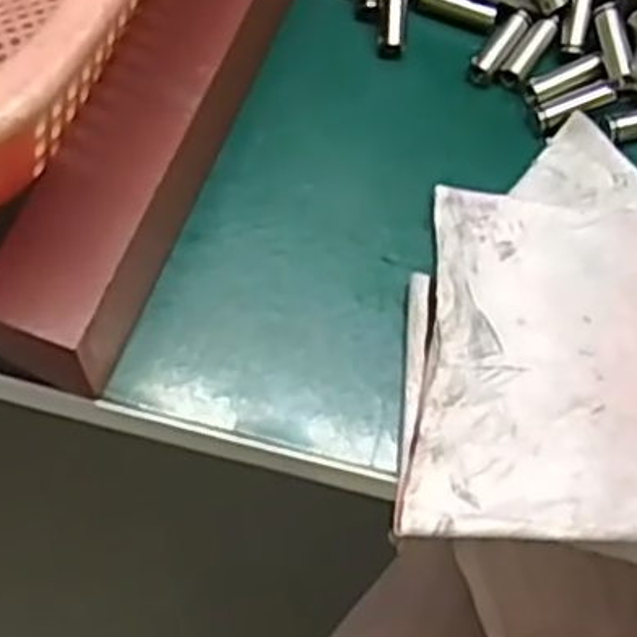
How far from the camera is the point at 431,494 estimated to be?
0.787ft

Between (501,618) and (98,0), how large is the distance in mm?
307

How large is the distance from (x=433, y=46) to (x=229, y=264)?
3.57 inches

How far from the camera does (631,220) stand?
267mm

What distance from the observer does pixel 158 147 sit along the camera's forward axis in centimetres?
22.9

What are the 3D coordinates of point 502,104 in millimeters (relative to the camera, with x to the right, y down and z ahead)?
(52, -60, 284)

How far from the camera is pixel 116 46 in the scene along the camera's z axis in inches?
9.41

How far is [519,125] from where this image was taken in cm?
28.1

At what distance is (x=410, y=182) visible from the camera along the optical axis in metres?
0.27

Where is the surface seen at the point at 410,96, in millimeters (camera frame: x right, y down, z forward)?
(26, -63, 287)

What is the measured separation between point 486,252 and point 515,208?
0.60 inches

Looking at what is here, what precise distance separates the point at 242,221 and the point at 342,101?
0.05 meters

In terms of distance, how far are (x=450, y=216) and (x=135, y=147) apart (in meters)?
0.09

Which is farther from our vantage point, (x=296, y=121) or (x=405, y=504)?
(x=296, y=121)

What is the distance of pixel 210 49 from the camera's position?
24.0 centimetres

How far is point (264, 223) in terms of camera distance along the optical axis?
0.26m

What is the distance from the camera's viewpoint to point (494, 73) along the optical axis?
0.28 metres

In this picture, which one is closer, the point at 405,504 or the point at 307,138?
the point at 405,504

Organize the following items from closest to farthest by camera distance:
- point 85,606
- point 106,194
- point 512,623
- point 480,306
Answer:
1. point 106,194
2. point 480,306
3. point 512,623
4. point 85,606

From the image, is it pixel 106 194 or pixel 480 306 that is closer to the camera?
pixel 106 194

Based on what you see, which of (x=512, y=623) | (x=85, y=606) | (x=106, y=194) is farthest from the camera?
(x=85, y=606)

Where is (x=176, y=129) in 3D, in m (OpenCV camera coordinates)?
(-0.033, -0.044, 0.231)
